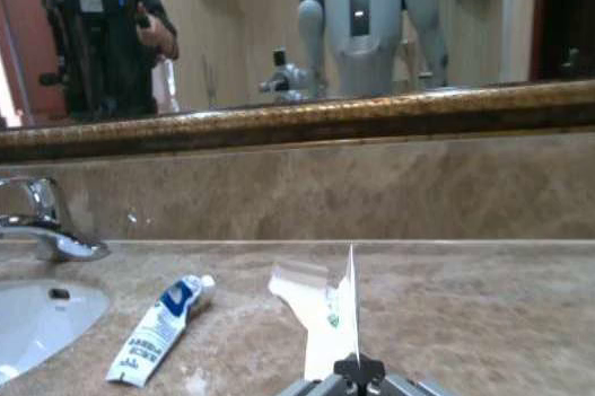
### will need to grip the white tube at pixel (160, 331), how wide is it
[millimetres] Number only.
44

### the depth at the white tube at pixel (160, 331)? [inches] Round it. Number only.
16

